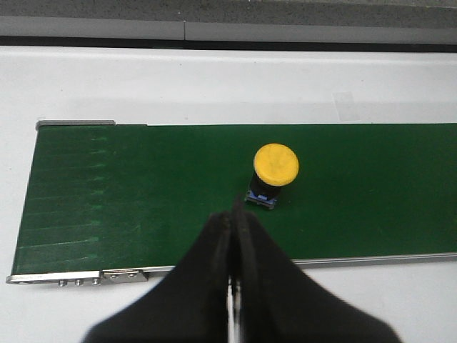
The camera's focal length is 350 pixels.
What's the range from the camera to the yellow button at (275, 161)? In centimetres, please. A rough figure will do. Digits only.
30
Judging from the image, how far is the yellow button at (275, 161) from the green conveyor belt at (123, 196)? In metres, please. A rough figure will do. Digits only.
0.15
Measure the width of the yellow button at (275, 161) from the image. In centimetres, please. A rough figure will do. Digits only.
4
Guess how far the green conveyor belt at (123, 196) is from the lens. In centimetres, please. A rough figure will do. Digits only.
34
